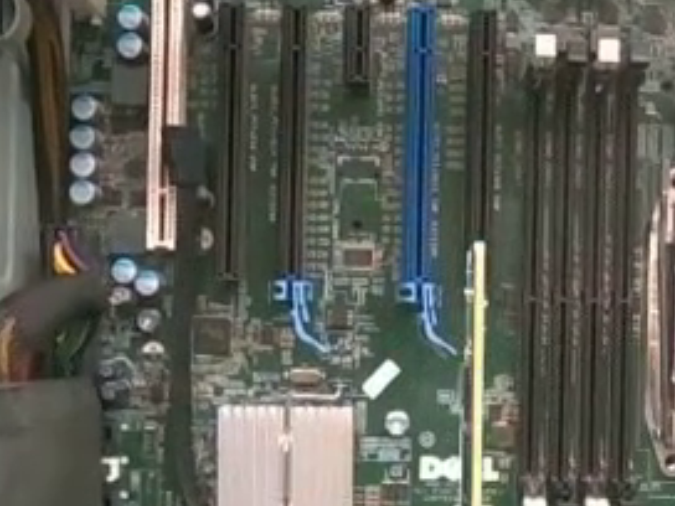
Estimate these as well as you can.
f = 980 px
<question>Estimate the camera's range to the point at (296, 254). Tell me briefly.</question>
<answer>Approximately 12.4 inches.</answer>
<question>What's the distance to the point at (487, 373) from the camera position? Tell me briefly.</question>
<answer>Roughly 12.7 inches.</answer>
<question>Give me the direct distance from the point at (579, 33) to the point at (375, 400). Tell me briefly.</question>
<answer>Estimated: 5.5 inches.</answer>
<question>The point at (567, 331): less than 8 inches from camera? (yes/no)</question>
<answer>no</answer>
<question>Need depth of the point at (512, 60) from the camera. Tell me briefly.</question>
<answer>The camera is 13.0 inches from the point at (512, 60).</answer>
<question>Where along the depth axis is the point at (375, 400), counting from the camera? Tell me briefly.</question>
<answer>It's roughly 12.7 inches from the lens.</answer>
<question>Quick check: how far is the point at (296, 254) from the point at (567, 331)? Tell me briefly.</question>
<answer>3.6 inches</answer>
